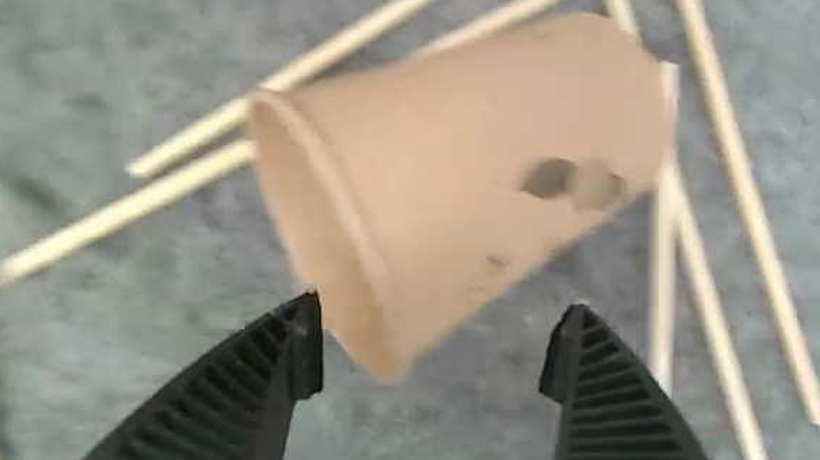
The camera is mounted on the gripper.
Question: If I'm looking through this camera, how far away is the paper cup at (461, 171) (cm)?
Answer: 13.0 cm

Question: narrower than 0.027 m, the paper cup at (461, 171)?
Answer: no

